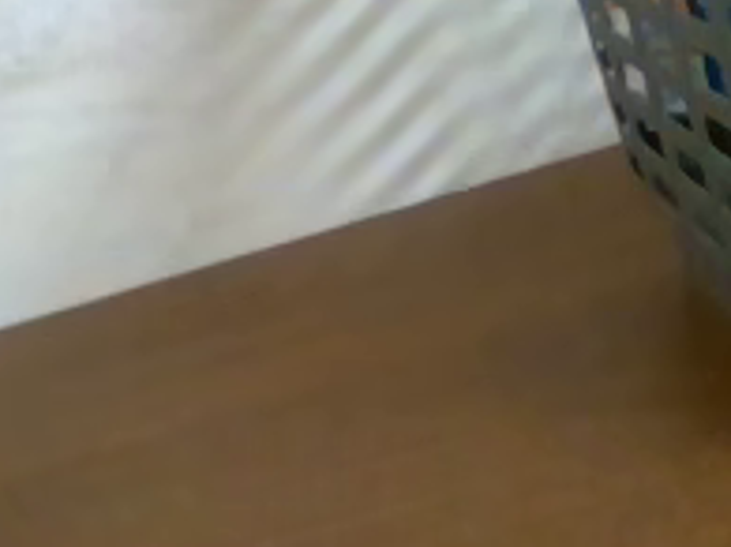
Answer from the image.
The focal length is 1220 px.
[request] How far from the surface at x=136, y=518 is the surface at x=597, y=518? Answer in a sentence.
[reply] The surface at x=597, y=518 and the surface at x=136, y=518 are 17.6 centimeters apart.
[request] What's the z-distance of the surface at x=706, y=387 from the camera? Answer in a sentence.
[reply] By my estimate, the surface at x=706, y=387 is 42.5 centimeters from the camera.
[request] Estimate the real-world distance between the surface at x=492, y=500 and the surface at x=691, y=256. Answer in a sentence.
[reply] The distance separating the surface at x=492, y=500 and the surface at x=691, y=256 is roughly 13.6 centimeters.
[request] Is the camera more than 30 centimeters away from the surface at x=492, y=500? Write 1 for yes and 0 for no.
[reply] 1
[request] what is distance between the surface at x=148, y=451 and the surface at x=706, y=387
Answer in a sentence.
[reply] The actual distance between the surface at x=148, y=451 and the surface at x=706, y=387 is close to 22.2 centimeters.
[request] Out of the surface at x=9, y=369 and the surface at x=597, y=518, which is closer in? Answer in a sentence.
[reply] For the surface at x=9, y=369 versus the surface at x=597, y=518, closer to the camera is the surface at x=597, y=518.
